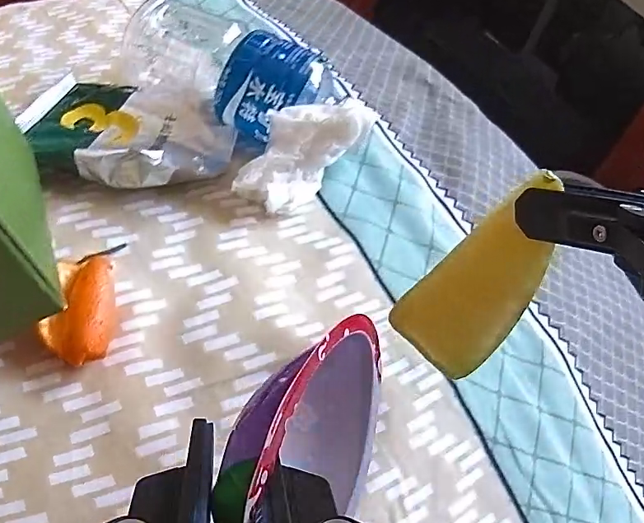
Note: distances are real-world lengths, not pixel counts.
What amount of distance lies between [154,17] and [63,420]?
23.2 cm

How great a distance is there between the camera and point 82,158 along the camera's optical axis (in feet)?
0.73

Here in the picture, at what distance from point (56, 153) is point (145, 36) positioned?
0.309 feet

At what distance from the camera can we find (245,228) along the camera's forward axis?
257mm

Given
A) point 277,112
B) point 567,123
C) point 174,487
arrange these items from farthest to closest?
point 567,123 > point 277,112 > point 174,487

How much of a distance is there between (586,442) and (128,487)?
22.9cm

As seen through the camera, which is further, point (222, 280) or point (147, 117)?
point (147, 117)

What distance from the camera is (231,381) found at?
0.20 meters

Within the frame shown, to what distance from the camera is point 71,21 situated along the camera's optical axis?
1.141 feet

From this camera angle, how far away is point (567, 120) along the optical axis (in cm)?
77.0

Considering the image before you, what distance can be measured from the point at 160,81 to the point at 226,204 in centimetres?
9.7

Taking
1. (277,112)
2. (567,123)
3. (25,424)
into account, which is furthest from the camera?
(567,123)

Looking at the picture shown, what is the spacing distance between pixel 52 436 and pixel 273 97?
0.20m

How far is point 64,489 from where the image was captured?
150 mm

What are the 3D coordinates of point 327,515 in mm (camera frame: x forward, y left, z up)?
(80, -2, -44)

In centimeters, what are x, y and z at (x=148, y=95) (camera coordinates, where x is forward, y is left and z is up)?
(29.2, 10.4, 10.6)

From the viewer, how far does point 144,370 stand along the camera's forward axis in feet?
0.63

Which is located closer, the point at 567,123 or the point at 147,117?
the point at 147,117

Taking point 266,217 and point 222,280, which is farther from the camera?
point 266,217

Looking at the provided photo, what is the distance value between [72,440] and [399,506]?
132 mm

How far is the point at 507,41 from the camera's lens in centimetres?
81.2

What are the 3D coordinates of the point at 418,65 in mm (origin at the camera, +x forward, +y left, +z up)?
(444, -95, 182)

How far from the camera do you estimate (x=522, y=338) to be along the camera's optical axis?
0.871 feet
